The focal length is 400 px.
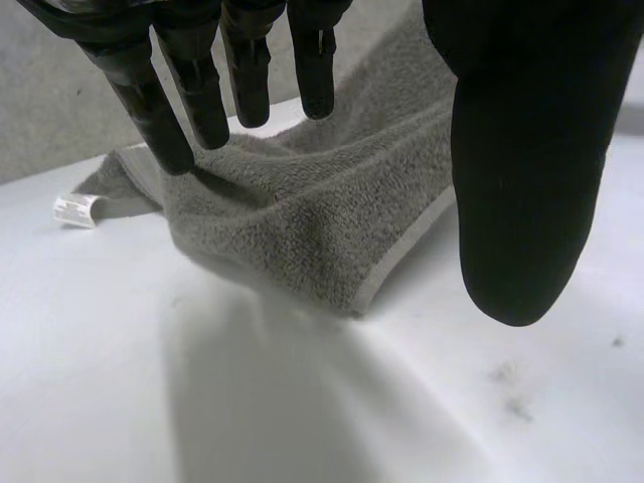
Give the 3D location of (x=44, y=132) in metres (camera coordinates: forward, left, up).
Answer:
(0.596, 0.424, 0.172)

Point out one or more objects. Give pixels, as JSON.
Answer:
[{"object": "tag", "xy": [75, 209]}, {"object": "towel", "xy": [302, 220]}]

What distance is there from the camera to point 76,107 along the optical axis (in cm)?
59.8

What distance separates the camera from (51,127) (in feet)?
1.957

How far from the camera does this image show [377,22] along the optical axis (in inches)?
28.96

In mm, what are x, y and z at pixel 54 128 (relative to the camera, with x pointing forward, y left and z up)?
(599, 410, 179)

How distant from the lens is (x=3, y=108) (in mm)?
565

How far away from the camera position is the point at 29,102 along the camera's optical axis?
0.573 meters

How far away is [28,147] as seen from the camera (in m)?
0.597

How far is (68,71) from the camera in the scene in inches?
22.62

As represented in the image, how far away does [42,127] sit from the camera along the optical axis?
0.592 m
